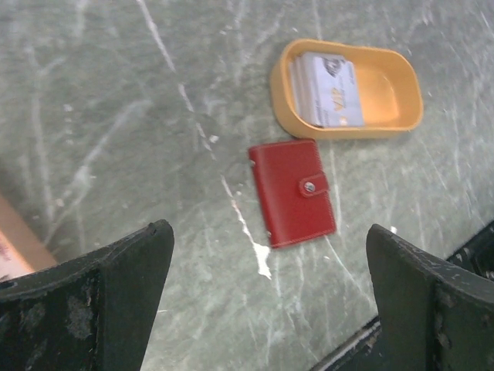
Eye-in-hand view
Q1. Width of the red card holder please.
A. 241mm B. 76mm C. 112mm D. 164mm
A1. B. 76mm

